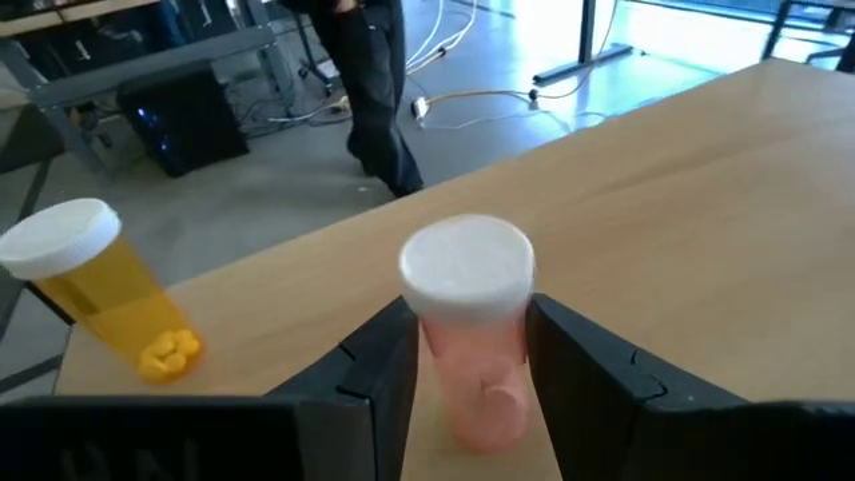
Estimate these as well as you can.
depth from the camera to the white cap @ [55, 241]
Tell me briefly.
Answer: It's 11.2 cm away.
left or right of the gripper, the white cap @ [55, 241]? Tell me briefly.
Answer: left
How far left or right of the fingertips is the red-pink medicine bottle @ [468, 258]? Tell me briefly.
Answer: Close to 0.2 cm to the left.
